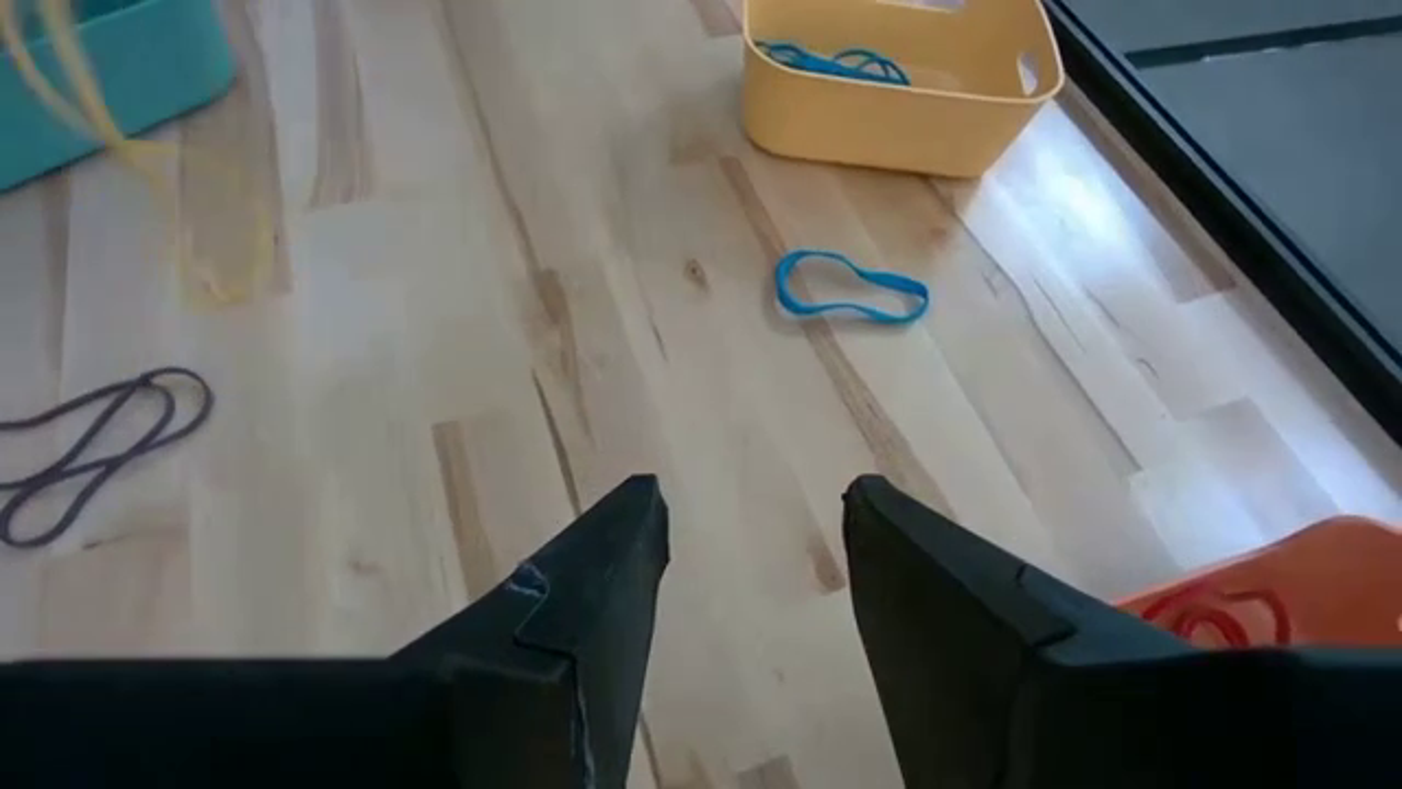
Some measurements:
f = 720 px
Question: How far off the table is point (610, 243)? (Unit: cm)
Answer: ~0.0 centimetres

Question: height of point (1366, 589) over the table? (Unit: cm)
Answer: ~4.1 centimetres

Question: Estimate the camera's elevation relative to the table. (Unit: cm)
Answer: ~26.0 centimetres

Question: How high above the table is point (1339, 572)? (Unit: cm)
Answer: ~4.0 centimetres

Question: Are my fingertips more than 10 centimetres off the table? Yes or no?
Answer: yes

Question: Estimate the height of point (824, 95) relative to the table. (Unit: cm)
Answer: ~4.9 centimetres

